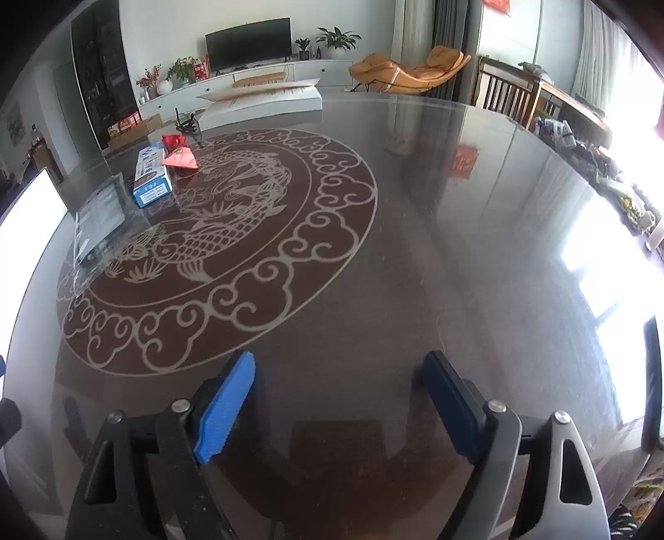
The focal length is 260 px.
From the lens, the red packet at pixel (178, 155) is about 0.23m away.
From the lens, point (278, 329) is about 0.14m away.
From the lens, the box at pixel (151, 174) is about 0.21m away.
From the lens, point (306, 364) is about 0.12m away.
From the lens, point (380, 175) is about 0.22m away.
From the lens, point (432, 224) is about 0.18m away.
